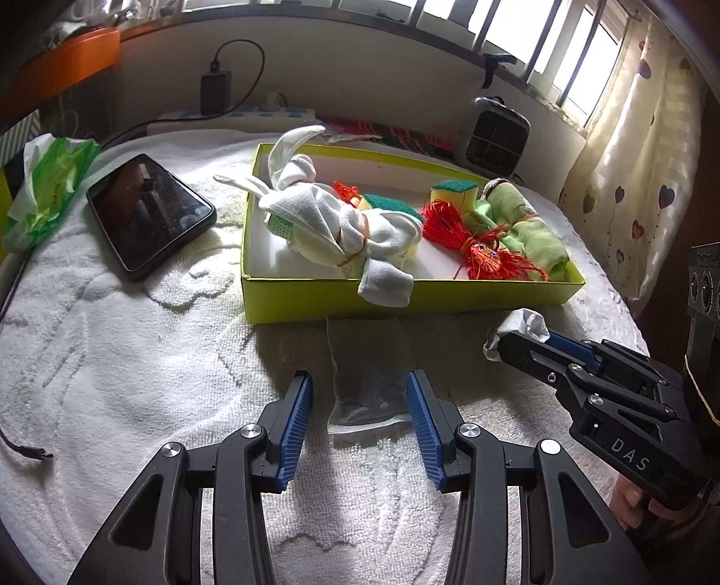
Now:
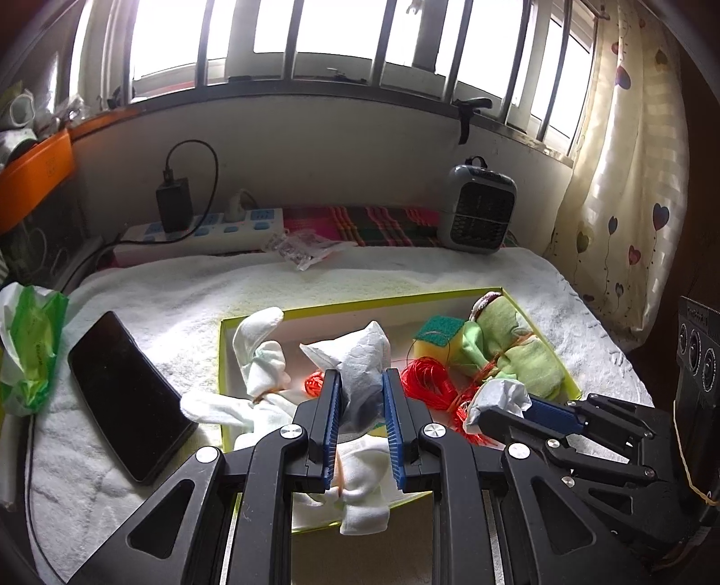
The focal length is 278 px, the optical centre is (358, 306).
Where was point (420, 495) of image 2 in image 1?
[443, 280]
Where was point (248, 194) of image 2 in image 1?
[284, 98]
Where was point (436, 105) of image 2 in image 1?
[465, 52]
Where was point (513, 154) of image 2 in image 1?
[531, 111]
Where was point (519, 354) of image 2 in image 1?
[526, 227]
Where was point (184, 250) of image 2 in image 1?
[219, 126]
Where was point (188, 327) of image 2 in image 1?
[220, 164]
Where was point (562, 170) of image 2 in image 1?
[577, 138]
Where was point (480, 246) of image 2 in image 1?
[492, 170]
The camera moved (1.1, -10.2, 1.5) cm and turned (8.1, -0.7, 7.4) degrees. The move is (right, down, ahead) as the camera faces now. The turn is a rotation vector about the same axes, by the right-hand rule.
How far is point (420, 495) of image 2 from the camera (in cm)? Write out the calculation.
In image 1: (443, 280)
Lens distortion: too large to triangulate
Depth by eye ~ 12.2 cm
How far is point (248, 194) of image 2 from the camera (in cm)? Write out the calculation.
In image 1: (284, 98)
Lens distortion: too large to triangulate
Depth by eye ~ 38.5 cm
